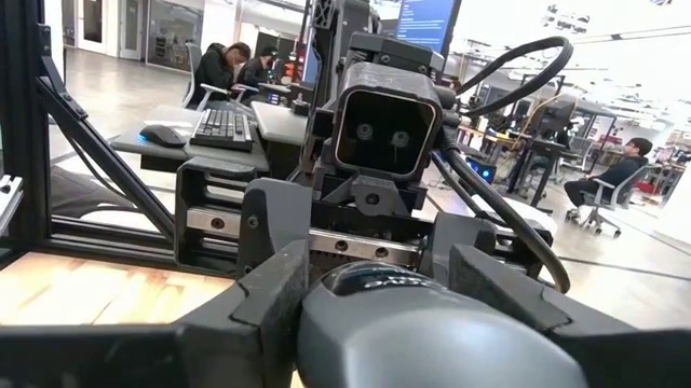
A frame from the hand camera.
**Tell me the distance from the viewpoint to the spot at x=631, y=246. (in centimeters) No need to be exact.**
441

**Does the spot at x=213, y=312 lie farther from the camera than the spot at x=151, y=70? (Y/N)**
N

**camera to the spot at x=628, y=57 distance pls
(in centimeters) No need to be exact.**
495

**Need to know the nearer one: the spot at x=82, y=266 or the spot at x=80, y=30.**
spot at x=82, y=266

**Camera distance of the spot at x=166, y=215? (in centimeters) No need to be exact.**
49

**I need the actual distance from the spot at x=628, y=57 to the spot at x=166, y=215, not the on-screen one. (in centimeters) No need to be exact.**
649

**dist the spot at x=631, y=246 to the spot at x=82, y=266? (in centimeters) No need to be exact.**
561

